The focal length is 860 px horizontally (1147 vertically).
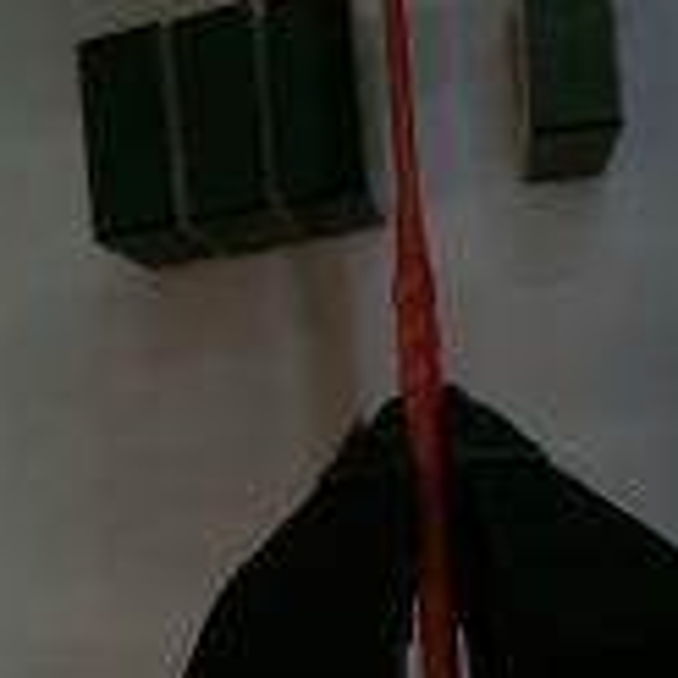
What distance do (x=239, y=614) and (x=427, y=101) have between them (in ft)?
0.547

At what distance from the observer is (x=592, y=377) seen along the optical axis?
221mm

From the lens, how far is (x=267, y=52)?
20.1 cm

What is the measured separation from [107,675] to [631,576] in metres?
0.188

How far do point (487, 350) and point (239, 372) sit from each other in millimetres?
67

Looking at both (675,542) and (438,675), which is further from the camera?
(675,542)

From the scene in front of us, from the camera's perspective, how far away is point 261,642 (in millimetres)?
80

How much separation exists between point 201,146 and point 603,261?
105 mm

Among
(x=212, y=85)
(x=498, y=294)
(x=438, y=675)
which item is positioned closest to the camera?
(x=438, y=675)

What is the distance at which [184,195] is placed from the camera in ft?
0.659

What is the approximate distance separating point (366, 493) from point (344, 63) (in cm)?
11.0

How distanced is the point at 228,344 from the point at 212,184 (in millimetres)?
47

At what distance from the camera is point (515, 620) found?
8.1 cm

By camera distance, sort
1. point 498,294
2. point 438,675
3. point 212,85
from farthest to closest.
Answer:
point 498,294 > point 212,85 > point 438,675

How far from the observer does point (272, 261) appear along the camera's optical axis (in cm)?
23.7

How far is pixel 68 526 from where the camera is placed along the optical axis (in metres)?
0.243

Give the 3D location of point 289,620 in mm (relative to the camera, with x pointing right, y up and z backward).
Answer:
(-5, -20, -83)

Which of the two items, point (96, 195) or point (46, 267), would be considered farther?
point (46, 267)

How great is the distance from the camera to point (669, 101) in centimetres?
22.1

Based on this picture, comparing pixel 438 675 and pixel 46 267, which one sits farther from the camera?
pixel 46 267

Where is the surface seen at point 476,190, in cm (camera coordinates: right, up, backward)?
(3.7, 3.0, -22.9)

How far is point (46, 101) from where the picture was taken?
0.824ft

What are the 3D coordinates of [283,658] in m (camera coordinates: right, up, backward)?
(-0.005, -0.022, -0.078)
